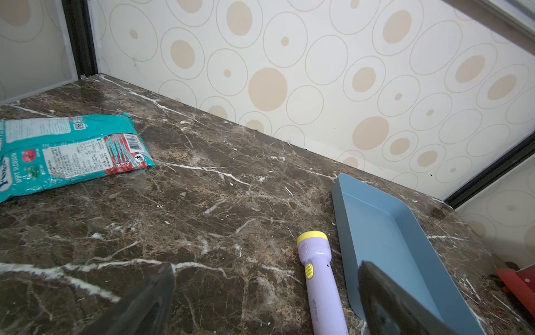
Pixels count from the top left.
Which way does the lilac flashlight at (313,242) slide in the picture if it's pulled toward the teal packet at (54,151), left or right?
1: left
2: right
1
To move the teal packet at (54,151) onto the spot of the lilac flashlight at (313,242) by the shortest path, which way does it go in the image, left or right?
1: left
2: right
2
